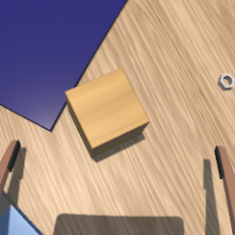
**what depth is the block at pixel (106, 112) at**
About 15.0 centimetres

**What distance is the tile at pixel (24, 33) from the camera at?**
About 18.6 centimetres

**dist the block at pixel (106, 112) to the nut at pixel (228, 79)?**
About 9.2 centimetres

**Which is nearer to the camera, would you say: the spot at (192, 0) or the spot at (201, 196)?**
The spot at (201, 196)

